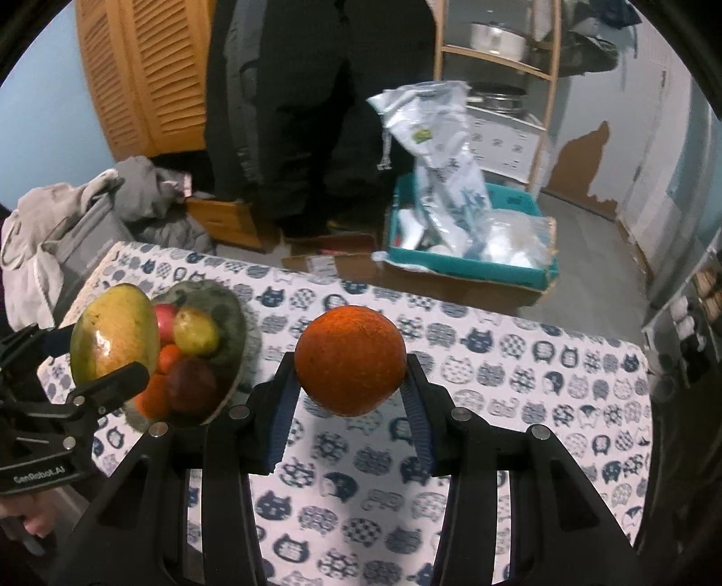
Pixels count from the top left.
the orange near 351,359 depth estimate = 3.9 inches.
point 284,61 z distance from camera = 14.5 inches.
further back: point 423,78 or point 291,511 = Point 423,78.
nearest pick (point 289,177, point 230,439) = Point 230,439.
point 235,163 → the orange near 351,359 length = 25.8 inches.
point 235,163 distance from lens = 23.1 inches.
